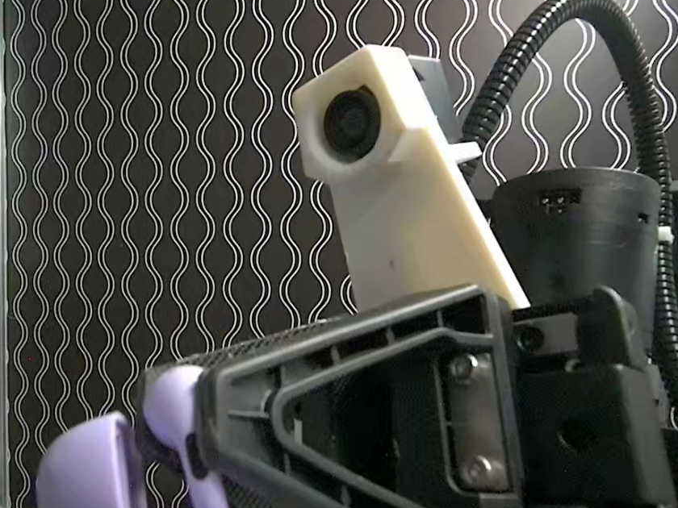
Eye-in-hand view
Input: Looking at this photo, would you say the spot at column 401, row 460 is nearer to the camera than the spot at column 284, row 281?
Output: yes
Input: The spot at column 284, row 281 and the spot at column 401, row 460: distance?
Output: Roughly 629 millimetres.
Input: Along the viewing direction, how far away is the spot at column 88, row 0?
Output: Roughly 786 millimetres.
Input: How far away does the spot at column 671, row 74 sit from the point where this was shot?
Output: The camera is 718 millimetres from the spot at column 671, row 74.
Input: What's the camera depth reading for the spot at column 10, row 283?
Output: The camera is 804 millimetres from the spot at column 10, row 283.
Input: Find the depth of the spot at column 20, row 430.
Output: Roughly 798 millimetres from the viewpoint.
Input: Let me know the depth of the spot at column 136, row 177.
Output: 775 millimetres from the camera.
